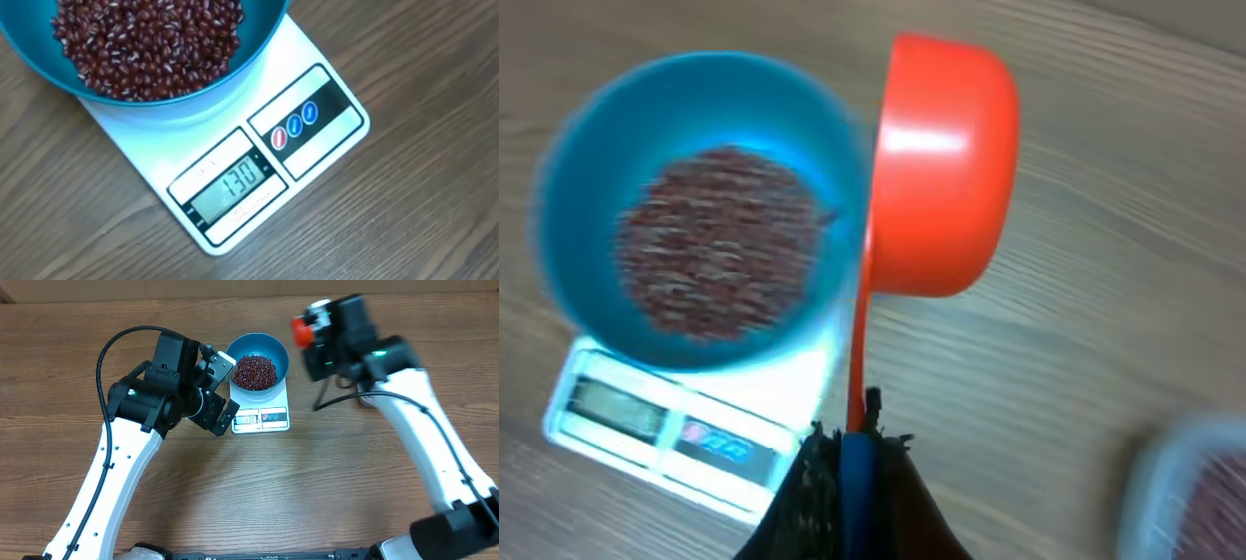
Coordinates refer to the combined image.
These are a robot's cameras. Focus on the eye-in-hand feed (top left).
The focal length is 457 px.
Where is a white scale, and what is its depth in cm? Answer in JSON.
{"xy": [166, 143], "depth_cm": 31.0}
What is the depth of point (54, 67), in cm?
26.7
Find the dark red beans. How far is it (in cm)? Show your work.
Location: (149, 21)
Opposite edges: (54, 28), (237, 28)
Apparent span = 237 - 54 = 183 px
Real span ≈ 11.8 cm
Depth = focal length · real span / apparent span = 457 · 11.8 / 183 = 29.5 cm
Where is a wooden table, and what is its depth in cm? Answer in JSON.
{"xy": [488, 164], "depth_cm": 34.1}
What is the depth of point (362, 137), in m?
0.339
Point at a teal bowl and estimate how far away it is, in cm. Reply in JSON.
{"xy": [25, 24], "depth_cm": 26.2}
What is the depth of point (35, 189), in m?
0.329
